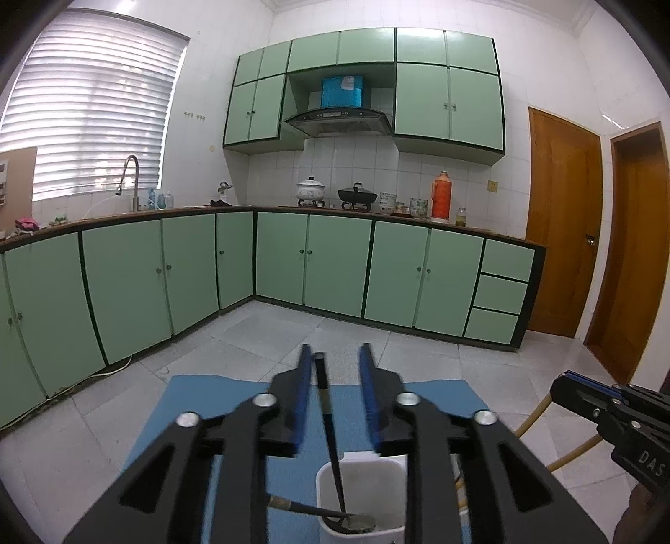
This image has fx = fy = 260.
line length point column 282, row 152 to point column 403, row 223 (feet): 4.9
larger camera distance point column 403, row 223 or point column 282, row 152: point column 282, row 152
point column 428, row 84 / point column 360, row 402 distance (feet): 6.3
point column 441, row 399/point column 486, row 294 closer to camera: point column 441, row 399
